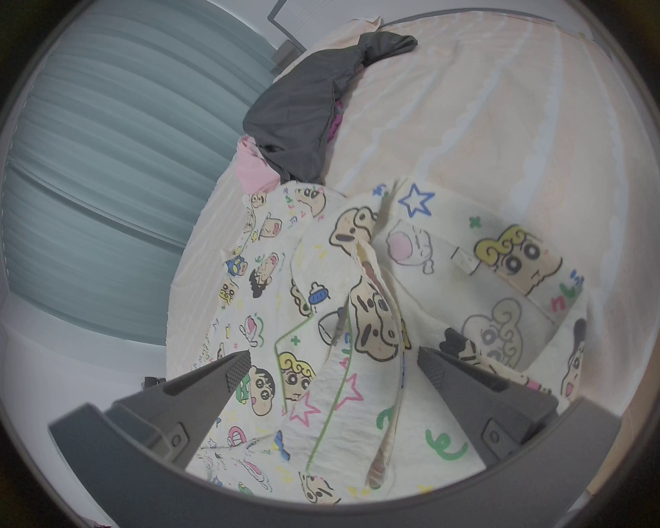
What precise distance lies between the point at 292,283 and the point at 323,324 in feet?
0.178

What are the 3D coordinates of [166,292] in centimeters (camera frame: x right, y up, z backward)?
(-154.7, -27.0, -131.1)

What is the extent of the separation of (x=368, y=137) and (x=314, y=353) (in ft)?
0.773

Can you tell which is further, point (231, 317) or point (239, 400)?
point (231, 317)

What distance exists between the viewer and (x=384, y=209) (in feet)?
0.438

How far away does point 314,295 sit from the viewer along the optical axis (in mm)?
143

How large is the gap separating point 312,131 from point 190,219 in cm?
146.0

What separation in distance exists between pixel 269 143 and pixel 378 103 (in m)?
0.168

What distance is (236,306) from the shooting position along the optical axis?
0.234 m

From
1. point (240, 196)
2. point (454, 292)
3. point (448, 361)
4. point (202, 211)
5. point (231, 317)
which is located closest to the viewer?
point (448, 361)

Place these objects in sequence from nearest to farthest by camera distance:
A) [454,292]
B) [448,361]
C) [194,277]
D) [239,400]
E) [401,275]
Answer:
[448,361]
[454,292]
[401,275]
[239,400]
[194,277]

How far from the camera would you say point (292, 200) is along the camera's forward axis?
201 mm

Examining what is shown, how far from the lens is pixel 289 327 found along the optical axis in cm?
15.4

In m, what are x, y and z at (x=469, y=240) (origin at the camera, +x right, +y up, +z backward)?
(0.084, 0.015, -0.089)

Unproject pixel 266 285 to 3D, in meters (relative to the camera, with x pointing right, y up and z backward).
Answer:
(-0.076, -0.025, -0.207)

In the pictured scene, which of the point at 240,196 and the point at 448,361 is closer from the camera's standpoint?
the point at 448,361

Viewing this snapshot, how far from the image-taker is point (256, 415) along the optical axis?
0.488ft

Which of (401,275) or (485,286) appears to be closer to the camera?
(485,286)

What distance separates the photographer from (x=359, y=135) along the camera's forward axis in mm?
194

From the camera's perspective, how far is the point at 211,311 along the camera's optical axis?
322mm

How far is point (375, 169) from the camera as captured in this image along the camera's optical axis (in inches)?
6.30

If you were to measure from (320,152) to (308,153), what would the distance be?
0.015 meters

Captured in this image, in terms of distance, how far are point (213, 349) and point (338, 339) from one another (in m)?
0.260
